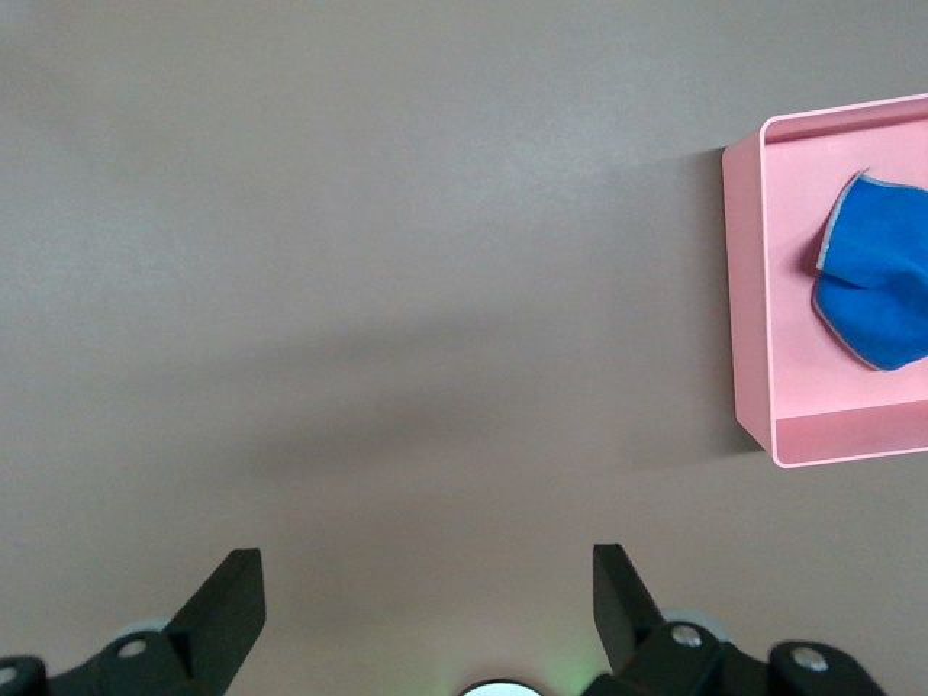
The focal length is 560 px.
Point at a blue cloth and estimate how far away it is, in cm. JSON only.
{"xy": [872, 289], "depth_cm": 55.1}
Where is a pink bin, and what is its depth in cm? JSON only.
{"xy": [814, 405], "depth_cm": 62.0}
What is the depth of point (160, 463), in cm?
65.8
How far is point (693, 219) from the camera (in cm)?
58.8
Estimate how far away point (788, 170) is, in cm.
57.4
